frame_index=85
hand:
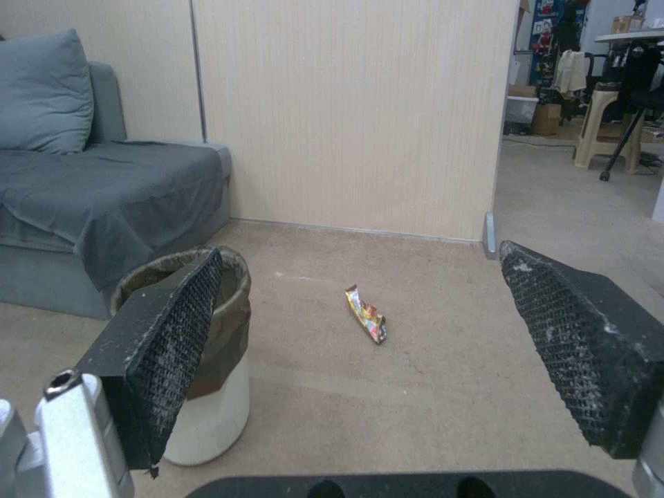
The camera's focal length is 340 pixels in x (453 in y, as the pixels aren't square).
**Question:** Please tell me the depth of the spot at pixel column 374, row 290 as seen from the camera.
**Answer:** 1.18 m

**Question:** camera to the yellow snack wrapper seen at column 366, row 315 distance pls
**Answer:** 1.02 m

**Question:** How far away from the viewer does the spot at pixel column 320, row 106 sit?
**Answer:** 1.47 m

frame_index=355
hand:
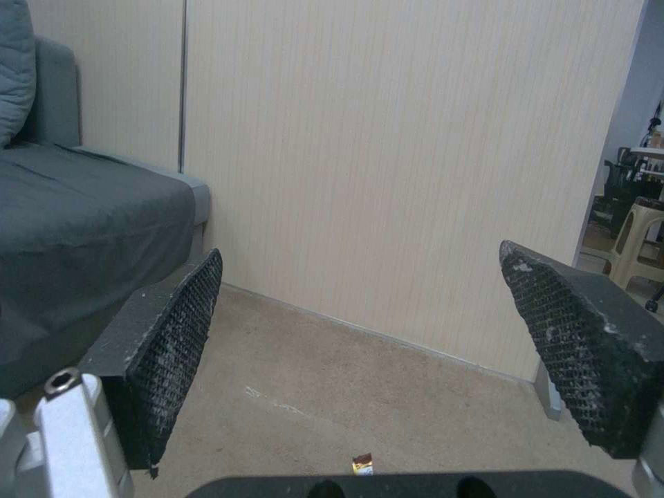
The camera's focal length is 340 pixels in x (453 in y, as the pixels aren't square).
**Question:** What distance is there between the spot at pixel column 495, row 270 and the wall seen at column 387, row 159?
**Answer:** 0.43 m

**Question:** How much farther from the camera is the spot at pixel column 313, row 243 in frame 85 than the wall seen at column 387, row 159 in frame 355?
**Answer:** 0.40 m

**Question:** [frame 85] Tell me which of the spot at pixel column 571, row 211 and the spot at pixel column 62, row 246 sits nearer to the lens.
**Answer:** the spot at pixel column 62, row 246

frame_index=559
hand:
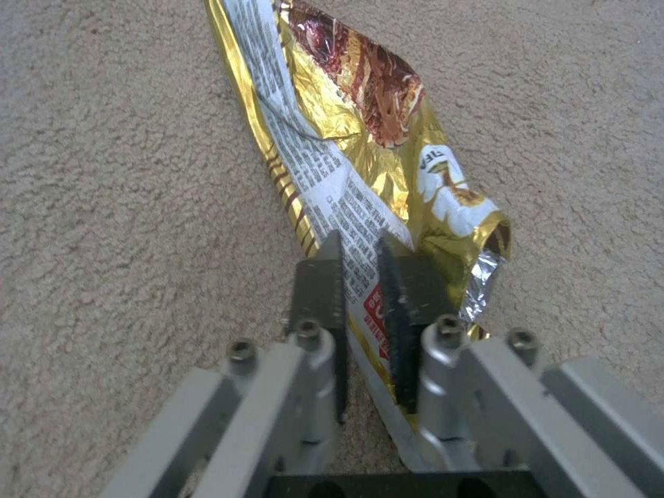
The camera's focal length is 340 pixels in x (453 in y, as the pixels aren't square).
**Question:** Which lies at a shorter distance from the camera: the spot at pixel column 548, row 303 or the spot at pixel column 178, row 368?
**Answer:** the spot at pixel column 178, row 368

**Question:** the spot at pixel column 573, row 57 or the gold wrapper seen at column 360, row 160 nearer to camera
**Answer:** the gold wrapper seen at column 360, row 160

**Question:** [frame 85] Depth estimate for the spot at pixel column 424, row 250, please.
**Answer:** 1.43 m

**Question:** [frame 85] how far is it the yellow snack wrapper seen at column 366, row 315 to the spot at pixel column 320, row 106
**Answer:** 0.78 m

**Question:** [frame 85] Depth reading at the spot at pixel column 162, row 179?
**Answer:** 1.16 m

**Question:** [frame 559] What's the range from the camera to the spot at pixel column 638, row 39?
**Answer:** 0.22 m

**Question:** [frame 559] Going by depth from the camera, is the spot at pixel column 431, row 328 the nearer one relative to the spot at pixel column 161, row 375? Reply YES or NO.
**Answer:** YES

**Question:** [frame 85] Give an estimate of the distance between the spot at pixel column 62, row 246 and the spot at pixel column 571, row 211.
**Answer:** 2.28 m

